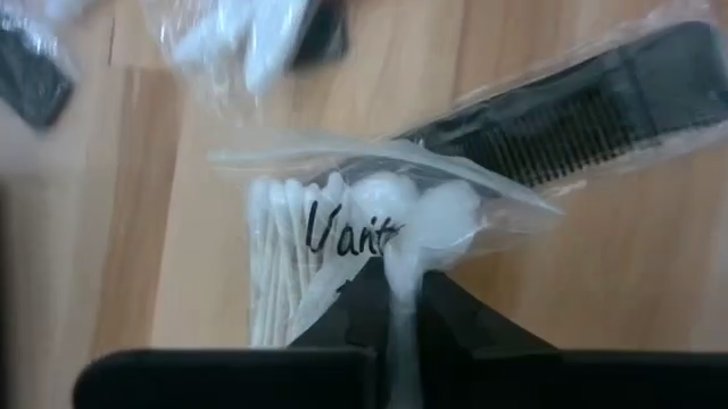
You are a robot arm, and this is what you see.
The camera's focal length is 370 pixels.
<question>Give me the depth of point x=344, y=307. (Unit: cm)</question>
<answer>7.1cm.</answer>
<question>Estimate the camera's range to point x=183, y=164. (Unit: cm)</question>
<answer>13.9cm.</answer>
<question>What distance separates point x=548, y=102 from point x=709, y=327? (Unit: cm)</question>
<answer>7.7cm.</answer>
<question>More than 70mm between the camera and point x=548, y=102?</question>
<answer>Yes.</answer>
